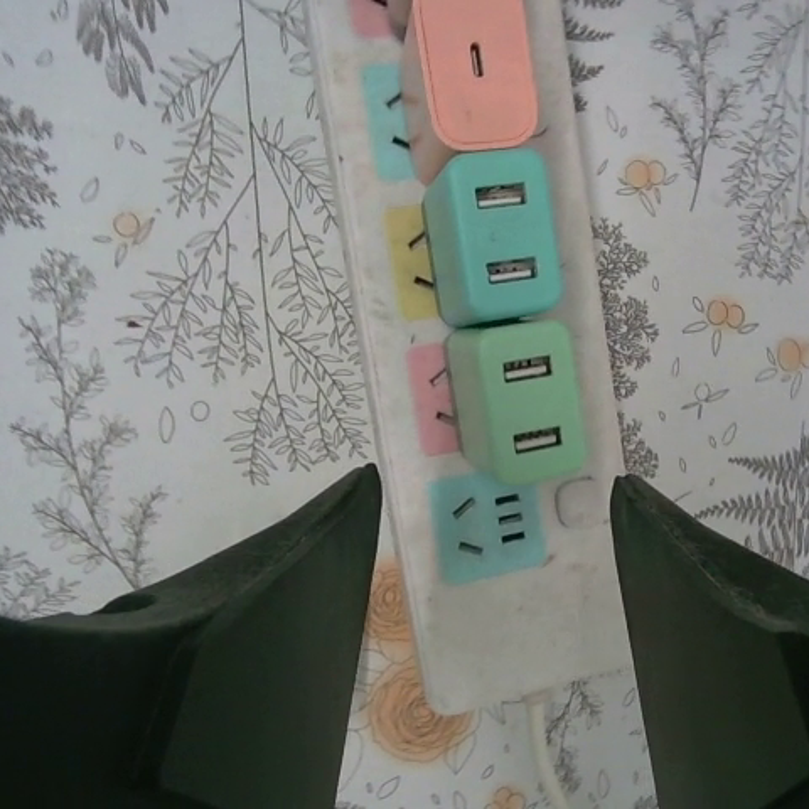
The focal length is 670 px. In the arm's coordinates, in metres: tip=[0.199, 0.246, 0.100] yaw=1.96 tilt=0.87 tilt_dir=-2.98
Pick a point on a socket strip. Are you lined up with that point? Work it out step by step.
Socket strip: pixel (467, 659)
Going straight down, the gripper lands at: (463, 467)
Offset right in the image ~ 0.006 m
Offset up in the image ~ -0.064 m
Image right, in the arm's axes = (cos(yaw), sin(yaw)) = (cos(1.96), sin(1.96)) = (-0.379, 0.925)
Image up, in the arm's axes = (-sin(yaw), cos(yaw)) = (-0.925, -0.379)
Move = offset right * image right + offset up * image up = 0.006 * (-0.379, 0.925) + (-0.064) * (-0.925, -0.379) = (0.057, 0.030) m
New position = tip + move = (0.199, 0.246) + (0.057, 0.030) = (0.256, 0.276) m
Length of the move = sqrt(0.057**2 + 0.030**2) = 0.064 m
Lined up (within 0.02 m)? 0.064 >= 0.02, so no
